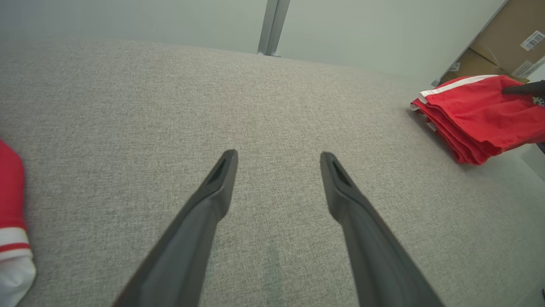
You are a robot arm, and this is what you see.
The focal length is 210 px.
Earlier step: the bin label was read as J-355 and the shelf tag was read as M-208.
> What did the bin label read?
J-355
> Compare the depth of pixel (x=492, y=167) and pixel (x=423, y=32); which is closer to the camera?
Pixel (x=492, y=167)
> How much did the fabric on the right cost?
Can't tell from the photo
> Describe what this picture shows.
Two dark gripper fingers reach over a grey textured surface, with red and white fabric at the left edge and more at the upper right near some cardboard.
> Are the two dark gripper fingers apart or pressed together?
Apart
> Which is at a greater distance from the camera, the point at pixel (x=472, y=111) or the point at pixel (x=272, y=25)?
The point at pixel (x=272, y=25)
